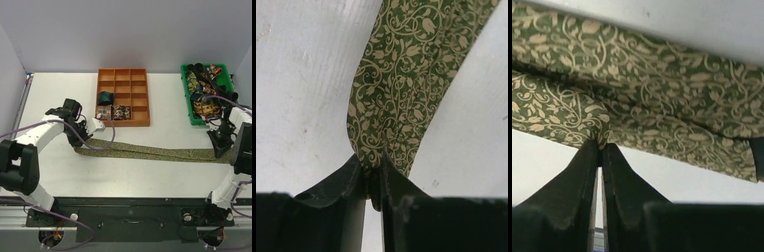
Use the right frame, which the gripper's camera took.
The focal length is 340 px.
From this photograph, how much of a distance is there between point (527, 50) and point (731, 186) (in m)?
0.155

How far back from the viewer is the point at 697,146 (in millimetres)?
164

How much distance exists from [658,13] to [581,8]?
25mm

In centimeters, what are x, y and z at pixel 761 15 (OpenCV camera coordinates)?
(3.9, -3.5, 11.0)

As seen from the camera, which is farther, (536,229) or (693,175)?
(693,175)

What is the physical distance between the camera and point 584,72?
0.421 ft

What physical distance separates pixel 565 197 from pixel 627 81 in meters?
0.062

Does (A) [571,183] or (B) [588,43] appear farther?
(B) [588,43]

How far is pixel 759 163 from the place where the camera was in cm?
17.4

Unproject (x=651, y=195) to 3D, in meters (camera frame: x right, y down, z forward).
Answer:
(0.003, 0.017, 0.087)

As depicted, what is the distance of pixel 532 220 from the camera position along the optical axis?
0.032 m

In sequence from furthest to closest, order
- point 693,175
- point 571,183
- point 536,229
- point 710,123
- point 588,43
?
point 693,175 → point 710,123 → point 588,43 → point 571,183 → point 536,229

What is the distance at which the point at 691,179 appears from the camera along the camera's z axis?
21.4 centimetres

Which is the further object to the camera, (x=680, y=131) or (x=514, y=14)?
(x=680, y=131)

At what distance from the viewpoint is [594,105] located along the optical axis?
0.135m

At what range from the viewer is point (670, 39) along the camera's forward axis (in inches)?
4.74

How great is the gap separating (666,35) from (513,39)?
5.4 centimetres

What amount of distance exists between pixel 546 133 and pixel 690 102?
6.3 cm

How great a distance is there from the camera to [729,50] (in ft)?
0.405

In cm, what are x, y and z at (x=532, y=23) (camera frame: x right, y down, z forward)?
(-3.6, -3.4, 11.1)

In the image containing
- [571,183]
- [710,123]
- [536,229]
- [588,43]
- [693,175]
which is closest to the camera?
[536,229]

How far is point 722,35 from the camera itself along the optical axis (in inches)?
4.64

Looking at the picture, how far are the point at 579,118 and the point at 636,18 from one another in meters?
0.048
